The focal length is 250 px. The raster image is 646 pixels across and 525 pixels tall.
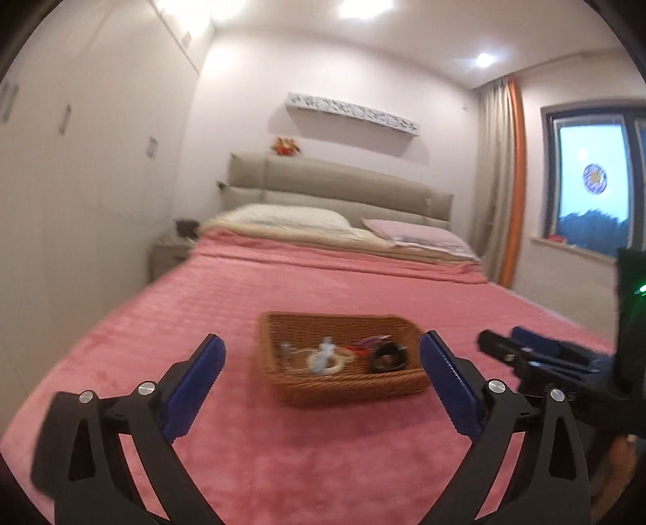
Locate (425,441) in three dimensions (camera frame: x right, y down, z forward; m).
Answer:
(0.125, 0.211, 0.229)

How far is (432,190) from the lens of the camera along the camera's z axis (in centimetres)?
193.3

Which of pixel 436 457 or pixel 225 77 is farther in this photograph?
pixel 225 77

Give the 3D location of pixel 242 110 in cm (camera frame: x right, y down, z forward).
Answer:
(-66.6, -129.5, 167.4)

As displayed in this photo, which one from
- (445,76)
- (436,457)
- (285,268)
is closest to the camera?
(436,457)

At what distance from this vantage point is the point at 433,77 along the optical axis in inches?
71.46

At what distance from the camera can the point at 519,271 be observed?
1669 millimetres

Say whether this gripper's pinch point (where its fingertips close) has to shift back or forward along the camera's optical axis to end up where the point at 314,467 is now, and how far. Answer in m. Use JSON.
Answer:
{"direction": "forward", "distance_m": 0.059}

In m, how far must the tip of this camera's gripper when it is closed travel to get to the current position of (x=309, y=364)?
0.237

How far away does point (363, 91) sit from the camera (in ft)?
5.840

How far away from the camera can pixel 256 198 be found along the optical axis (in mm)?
1673

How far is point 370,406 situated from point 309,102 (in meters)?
2.038

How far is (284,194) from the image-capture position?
1.717 metres

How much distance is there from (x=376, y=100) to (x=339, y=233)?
57.14 inches

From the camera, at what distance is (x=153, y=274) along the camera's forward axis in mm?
1494

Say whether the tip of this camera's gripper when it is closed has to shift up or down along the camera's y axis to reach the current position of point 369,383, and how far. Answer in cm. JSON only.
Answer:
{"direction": "down", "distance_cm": 9.9}

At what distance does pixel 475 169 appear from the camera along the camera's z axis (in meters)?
2.104

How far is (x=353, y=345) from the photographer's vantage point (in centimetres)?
43.2

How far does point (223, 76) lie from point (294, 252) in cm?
179.2

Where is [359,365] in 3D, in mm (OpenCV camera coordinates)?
(58, 152, 363)

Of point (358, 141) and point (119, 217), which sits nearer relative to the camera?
point (119, 217)

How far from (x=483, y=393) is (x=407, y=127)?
227.6 centimetres

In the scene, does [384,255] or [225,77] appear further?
[225,77]

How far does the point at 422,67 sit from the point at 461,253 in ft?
6.493

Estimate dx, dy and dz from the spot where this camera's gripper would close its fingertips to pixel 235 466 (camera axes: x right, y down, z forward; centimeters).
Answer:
(-8.5, 15.8, 4.2)

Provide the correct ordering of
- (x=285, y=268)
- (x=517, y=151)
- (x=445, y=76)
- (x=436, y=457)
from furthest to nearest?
(x=445, y=76), (x=517, y=151), (x=285, y=268), (x=436, y=457)

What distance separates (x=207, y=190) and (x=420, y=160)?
1870 millimetres
